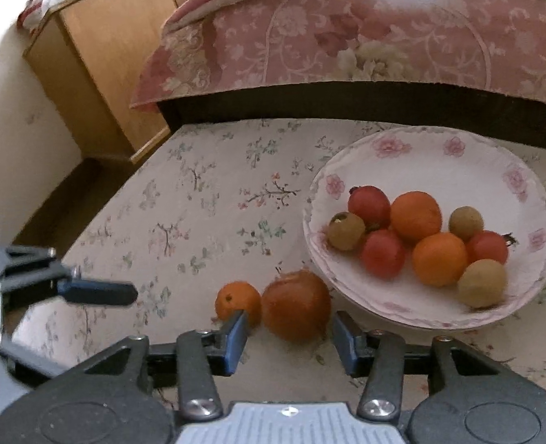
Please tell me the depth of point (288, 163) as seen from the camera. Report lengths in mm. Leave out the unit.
311
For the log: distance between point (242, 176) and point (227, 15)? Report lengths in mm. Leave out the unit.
223
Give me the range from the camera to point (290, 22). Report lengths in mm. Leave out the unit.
287
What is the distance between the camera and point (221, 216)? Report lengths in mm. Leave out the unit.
287
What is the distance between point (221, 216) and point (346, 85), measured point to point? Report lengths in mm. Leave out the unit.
191
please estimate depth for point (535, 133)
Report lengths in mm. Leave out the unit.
206
